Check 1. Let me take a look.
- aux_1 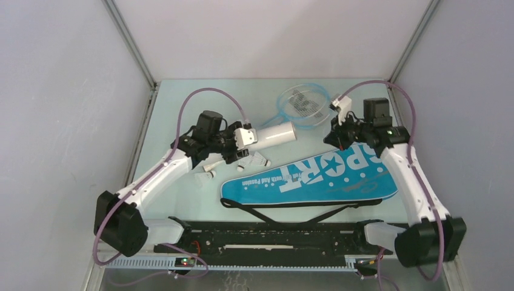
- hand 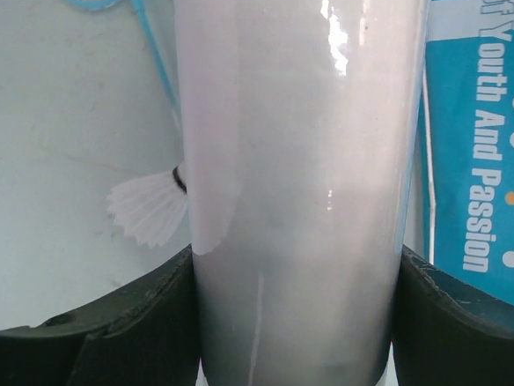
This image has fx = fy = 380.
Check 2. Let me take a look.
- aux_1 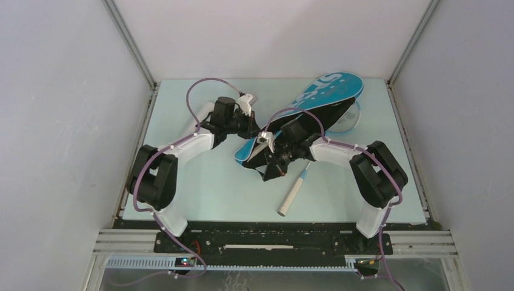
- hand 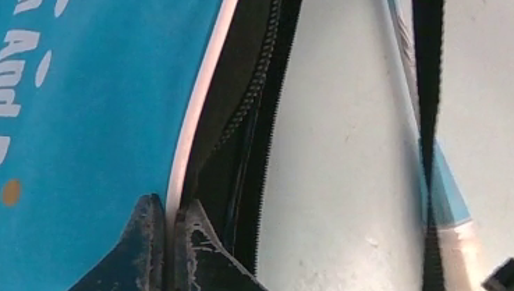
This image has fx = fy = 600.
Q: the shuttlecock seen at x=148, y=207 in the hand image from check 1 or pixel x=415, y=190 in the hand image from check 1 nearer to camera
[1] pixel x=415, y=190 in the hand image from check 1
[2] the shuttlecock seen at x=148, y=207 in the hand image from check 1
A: [1] pixel x=415, y=190 in the hand image from check 1
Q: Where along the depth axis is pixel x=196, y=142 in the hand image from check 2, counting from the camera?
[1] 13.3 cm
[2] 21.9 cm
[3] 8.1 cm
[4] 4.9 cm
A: [1] 13.3 cm
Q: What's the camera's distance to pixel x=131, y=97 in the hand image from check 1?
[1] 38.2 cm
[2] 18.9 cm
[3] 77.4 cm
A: [1] 38.2 cm
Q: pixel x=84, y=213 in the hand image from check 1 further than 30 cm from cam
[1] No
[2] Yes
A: [2] Yes
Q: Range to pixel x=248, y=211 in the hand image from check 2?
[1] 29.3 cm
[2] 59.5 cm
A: [1] 29.3 cm
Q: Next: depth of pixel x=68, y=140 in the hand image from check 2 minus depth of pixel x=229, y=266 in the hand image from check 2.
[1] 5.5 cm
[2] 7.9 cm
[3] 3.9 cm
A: [1] 5.5 cm
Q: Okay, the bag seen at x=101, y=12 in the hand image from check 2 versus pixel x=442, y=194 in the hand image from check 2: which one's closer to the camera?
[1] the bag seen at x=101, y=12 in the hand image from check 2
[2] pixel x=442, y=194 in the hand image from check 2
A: [1] the bag seen at x=101, y=12 in the hand image from check 2
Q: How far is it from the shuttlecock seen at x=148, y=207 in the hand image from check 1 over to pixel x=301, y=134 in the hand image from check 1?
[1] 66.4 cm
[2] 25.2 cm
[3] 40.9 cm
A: [2] 25.2 cm
